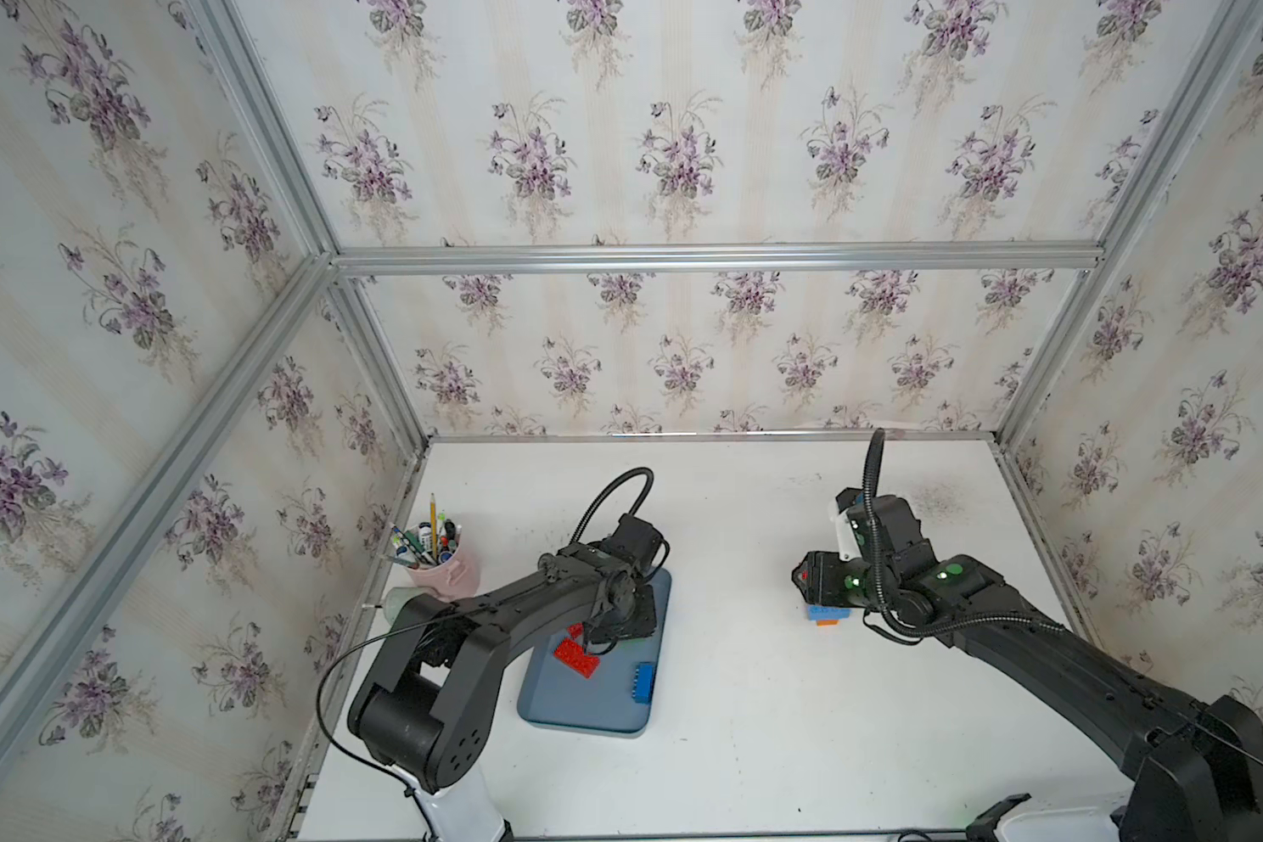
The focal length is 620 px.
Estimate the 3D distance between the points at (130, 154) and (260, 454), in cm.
36.3
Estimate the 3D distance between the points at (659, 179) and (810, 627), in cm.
71.4
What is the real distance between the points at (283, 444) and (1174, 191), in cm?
131.1
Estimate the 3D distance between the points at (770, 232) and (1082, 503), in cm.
70.6
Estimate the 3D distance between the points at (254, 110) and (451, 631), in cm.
75.2
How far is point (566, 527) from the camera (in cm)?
110.3
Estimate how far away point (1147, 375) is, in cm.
92.6
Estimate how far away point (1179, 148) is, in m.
0.836
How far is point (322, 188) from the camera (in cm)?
89.5
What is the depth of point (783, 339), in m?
1.136
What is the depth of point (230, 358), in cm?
77.2
